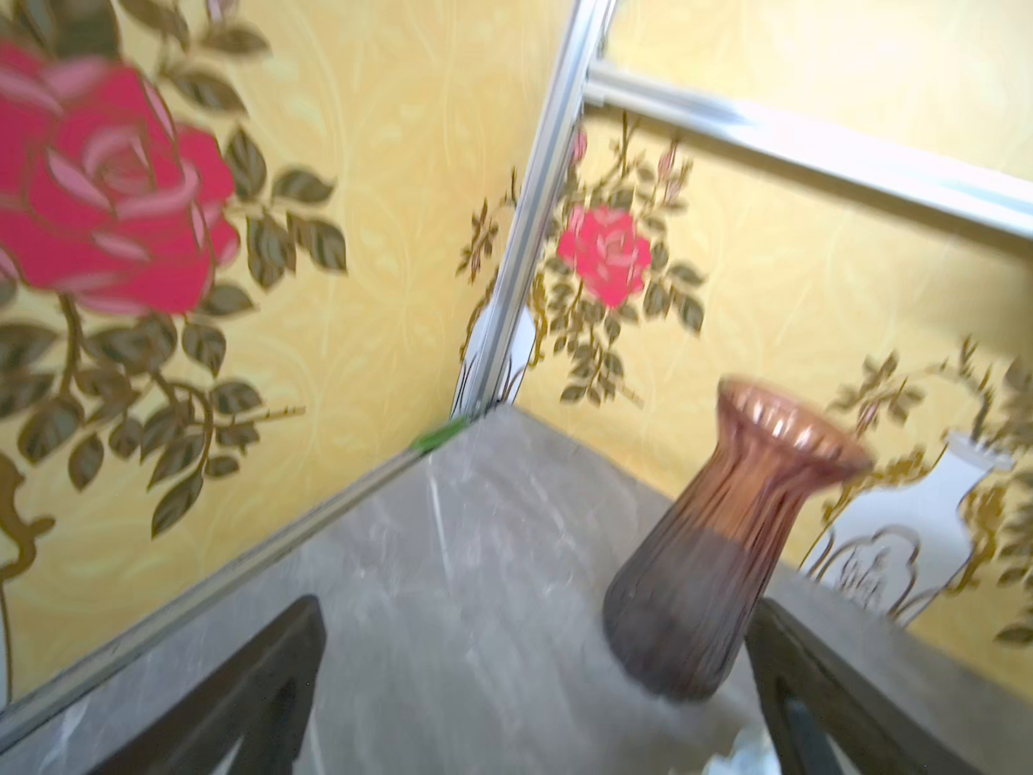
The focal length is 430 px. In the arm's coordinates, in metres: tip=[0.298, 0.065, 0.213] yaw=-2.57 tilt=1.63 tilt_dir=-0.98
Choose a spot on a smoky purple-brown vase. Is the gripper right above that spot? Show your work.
Smoky purple-brown vase: pixel (687, 588)
Going straight down, the gripper lands: below the image
Error right in the image ≈ 0.153 m
Error up in the image ≈ 0.155 m
Image right, in the arm's axes = (cos(yaw), sin(yaw)) = (cos(-2.57), sin(-2.57)) = (-0.841, -0.541)
Image up, in the arm's axes = (-sin(yaw), cos(yaw)) = (0.541, -0.841)
Move = error right · image right + error up · image up = 0.153 · (-0.841, -0.541) + 0.155 · (0.541, -0.841) = (-0.045, -0.213) m
Target = tip + move = (0.298, 0.065) + (-0.045, -0.213) = (0.253, -0.148) m
Length of the move = √((-0.045)² + (-0.213)²) = 0.218 m
Lined up (within 0.02 m)? 0.218 ≥ 0.02, so no
